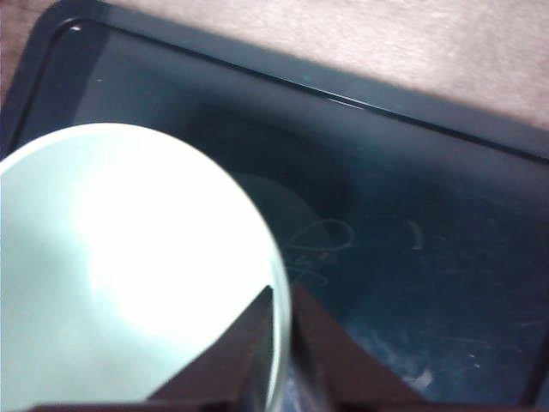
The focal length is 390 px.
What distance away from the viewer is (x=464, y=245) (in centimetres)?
14.3

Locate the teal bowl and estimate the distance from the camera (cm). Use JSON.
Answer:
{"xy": [129, 275], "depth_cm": 15.6}

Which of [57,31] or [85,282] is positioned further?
[57,31]

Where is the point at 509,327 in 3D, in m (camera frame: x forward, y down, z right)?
(0.138, 0.044, 0.081)

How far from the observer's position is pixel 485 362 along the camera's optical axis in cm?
13.9

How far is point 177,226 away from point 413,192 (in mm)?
92

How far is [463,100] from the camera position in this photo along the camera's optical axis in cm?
14.7

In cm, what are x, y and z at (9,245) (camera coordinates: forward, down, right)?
(13.3, 1.4, -9.4)

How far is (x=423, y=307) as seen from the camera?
0.14 meters

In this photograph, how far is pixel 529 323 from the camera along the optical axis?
0.14 metres

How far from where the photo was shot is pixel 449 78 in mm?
149

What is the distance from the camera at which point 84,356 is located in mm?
147

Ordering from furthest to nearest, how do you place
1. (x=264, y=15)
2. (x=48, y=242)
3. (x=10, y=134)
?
(x=10, y=134), (x=264, y=15), (x=48, y=242)

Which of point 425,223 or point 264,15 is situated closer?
point 425,223

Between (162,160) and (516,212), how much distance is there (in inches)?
4.93

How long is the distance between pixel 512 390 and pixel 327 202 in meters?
0.09

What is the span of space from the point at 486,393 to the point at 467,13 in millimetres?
141

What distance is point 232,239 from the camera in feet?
0.47
